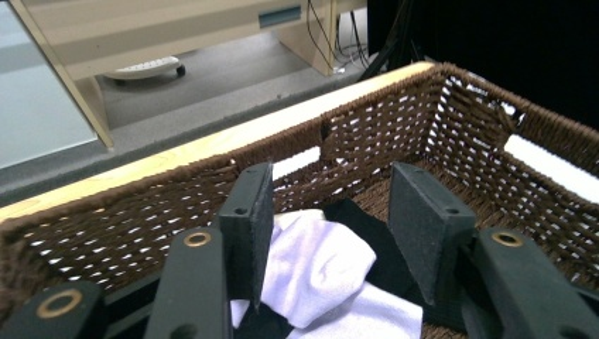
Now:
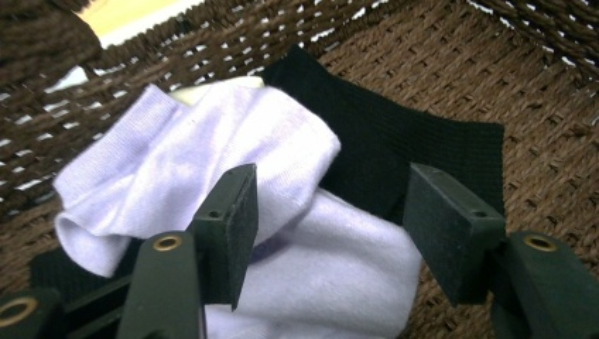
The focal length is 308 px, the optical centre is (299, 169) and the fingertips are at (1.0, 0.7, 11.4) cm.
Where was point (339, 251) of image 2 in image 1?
[377, 315]
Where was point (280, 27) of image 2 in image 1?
[334, 182]
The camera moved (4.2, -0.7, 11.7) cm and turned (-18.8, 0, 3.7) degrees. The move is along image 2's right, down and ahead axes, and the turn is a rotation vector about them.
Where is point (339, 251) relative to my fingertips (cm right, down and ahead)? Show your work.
In image 1: (377, 315)
Lens distortion: small
Without the rotation = (377, 315) rotated by (18.8, 0, -3.7) degrees = (375, 200)
Parallax in y = 200 - 251 = -51 px
Pixels from centre = 200 - 169 = 31 px
Depth = (focal length * move down - pixels from centre * move ahead) / parallax = (308 * (-0.7) - 31 * 11.7) / (-51) = (-215.6 - 362.7) / (-51) = -578.3 / (-51) = 11.3 cm
Right of the camera = (x - centre x) * depth / focal length = (339 - 299) * 11.3 / 308 = 1.5 cm
Down from the camera = (y - centre y) * depth / focal length = (251 - 169) * 11.3 / 308 = 3.0 cm
Offset = (right, down, depth) - fingertips = (1.5, 3.0, 11.3) - (1.0, 0.7, 11.4) = (0.5, 2.3, -0.1) cm
Would the fingertips close on that exact spot? no
